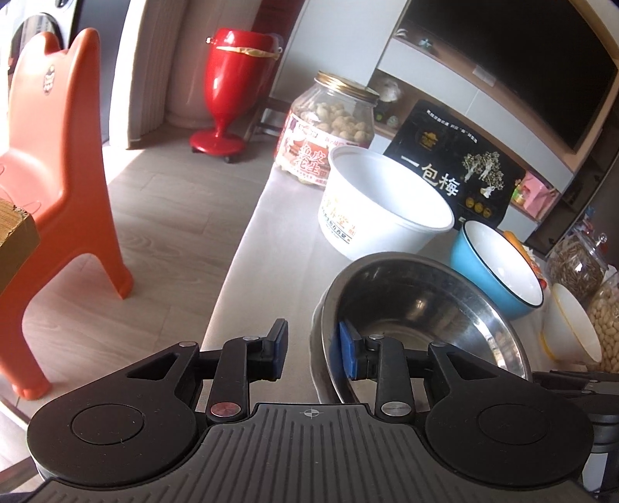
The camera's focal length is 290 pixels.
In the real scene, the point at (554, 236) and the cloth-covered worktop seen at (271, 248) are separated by 280 centimeters, point to point.
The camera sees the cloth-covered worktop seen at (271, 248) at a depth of 26 centimeters.
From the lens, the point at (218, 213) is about 89 centimeters away.
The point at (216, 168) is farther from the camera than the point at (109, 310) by 54 centimeters.
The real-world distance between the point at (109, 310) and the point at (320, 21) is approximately 144 centimeters.
